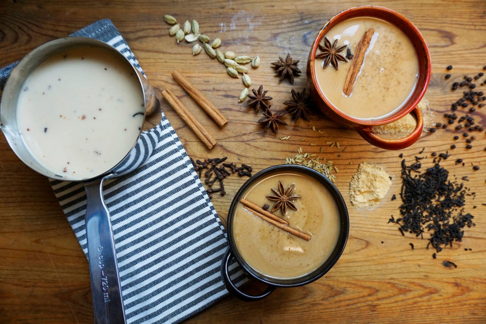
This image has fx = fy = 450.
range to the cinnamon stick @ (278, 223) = 39.8 centimeters
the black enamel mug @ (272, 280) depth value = 39.7 centimeters
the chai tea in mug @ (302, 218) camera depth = 40.2 centimeters
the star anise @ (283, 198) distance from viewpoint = 40.0 centimeters
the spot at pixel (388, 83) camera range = 42.5 centimeters
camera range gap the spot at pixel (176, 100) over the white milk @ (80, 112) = 7.3 centimeters
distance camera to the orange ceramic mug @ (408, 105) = 41.8 centimeters
